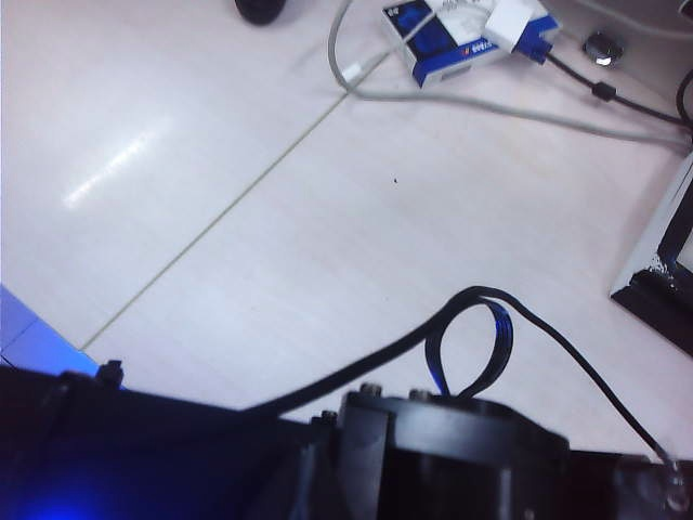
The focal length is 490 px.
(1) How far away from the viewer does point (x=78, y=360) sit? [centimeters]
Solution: 37.6 cm
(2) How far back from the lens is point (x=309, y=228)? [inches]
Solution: 17.6 in
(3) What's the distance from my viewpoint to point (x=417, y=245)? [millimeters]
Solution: 456 mm
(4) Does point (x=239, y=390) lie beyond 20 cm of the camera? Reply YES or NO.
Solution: YES
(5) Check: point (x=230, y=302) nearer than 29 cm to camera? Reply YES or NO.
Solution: NO
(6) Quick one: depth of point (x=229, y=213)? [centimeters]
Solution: 44.0 cm
